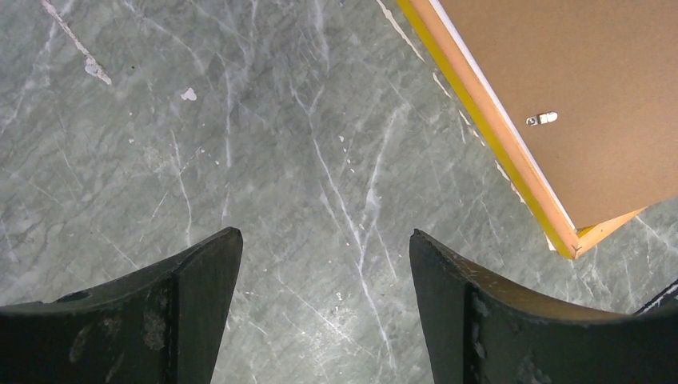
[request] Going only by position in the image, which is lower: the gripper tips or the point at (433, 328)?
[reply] the point at (433, 328)
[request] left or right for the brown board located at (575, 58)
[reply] right
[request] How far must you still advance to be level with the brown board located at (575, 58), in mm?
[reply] 171 millimeters
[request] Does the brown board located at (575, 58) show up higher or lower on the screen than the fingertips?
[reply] higher
